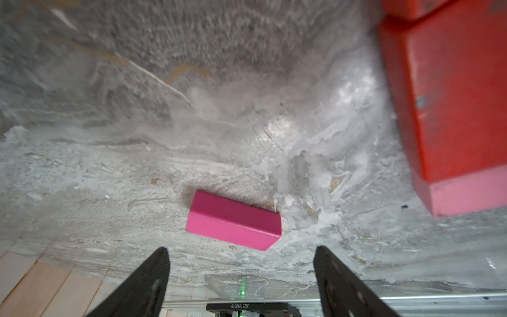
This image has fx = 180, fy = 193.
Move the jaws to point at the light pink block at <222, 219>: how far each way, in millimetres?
left by 13 millimeters / up by 8 millimeters
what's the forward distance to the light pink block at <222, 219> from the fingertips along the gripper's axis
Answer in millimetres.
17 millimeters
